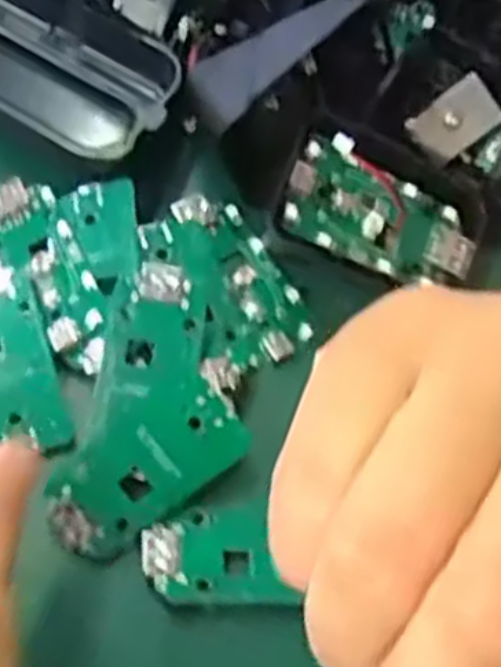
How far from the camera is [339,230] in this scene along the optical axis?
0.303 m

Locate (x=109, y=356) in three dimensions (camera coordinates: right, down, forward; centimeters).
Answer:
(-4.4, 0.7, 29.5)

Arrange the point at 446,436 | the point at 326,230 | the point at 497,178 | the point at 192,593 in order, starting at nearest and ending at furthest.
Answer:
the point at 446,436 < the point at 192,593 < the point at 326,230 < the point at 497,178

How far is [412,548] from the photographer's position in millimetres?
123

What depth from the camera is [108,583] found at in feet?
0.900

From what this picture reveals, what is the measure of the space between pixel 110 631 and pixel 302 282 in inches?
5.05

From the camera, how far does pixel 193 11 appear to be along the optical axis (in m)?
0.358

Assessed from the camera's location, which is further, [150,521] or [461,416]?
[150,521]

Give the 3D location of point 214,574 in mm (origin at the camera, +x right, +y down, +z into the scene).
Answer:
(-11, 70, 272)

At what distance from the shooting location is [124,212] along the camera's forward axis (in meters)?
0.316

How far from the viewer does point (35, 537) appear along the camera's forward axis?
0.275m

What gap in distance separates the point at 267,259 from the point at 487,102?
8.9cm

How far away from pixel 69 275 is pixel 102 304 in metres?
0.016

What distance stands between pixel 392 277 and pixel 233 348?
0.056 metres

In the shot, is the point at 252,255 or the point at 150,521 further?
the point at 252,255

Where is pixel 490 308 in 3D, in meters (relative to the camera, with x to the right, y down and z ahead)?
(0.035, -0.003, 0.145)

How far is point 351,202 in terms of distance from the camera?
0.305 meters

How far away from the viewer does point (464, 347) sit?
0.141 m

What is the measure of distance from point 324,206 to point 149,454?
0.094 m

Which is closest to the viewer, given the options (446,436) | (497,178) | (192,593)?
(446,436)

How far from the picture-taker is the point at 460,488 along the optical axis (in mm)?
127

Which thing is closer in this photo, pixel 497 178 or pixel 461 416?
pixel 461 416

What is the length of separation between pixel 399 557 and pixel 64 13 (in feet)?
0.917
